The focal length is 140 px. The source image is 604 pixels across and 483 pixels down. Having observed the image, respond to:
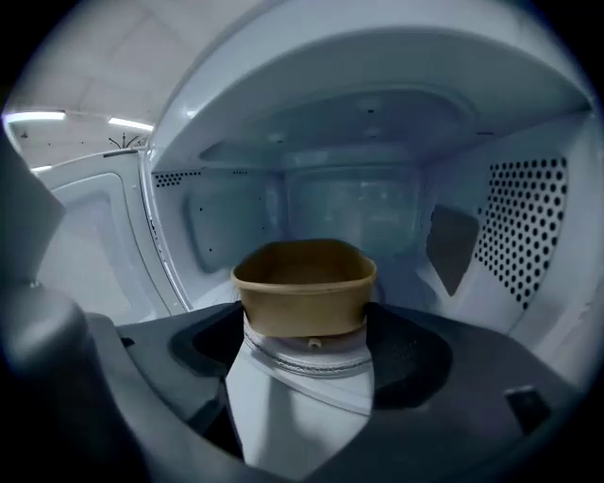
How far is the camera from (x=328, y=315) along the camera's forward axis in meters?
0.07

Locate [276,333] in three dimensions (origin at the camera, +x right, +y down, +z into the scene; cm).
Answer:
(-1.7, 5.9, 7.8)

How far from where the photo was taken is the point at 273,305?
72mm

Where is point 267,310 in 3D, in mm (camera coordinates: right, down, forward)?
(-20, 41, 74)

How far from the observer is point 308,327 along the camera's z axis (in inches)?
2.94

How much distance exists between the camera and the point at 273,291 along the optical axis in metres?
0.07

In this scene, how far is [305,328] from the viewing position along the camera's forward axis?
7.5 centimetres

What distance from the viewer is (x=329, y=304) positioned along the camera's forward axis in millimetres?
70

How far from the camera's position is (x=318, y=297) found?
0.07m

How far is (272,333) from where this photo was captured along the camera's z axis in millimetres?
78

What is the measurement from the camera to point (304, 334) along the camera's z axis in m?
0.08
